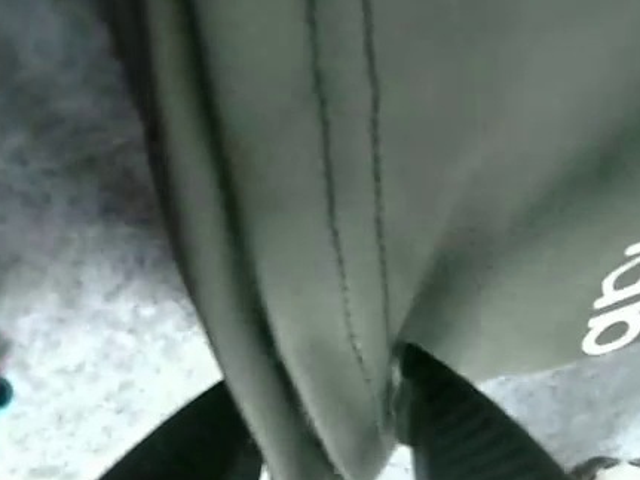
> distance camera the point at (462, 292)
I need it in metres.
0.124 metres.
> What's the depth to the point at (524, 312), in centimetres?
13.1 centimetres.
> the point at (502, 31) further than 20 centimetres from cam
No.
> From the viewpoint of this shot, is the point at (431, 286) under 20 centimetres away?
Yes.
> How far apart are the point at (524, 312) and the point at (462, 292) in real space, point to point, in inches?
0.6 inches.
